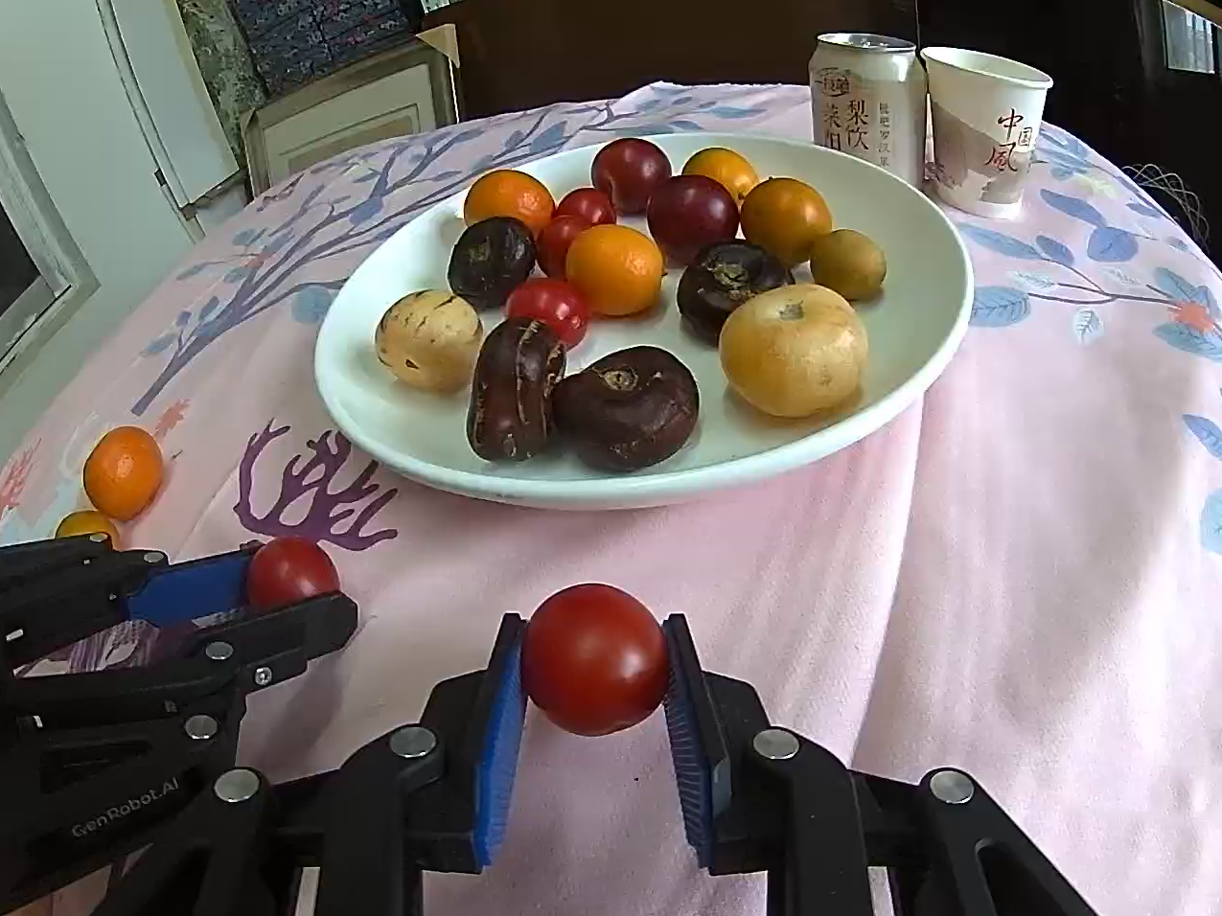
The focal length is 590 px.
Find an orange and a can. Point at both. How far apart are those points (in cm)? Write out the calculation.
Orange: at (616, 264), depth ≈ 20.2 cm
Can: at (866, 79), depth ≈ 21.4 cm
Difference in the image plane ≈ 17.0 cm
Depth difference = 21.4 − 20.2 = 1.2 cm
Distance = √(difference in the image plane² + depth difference²) = √(17.0² + 1.2²) = 17.0 cm
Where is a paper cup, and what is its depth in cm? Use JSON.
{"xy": [988, 101], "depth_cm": 18.6}
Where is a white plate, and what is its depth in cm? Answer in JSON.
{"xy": [919, 316], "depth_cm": 16.6}
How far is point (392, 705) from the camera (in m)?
0.146
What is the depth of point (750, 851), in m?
0.065
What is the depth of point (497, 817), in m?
0.073
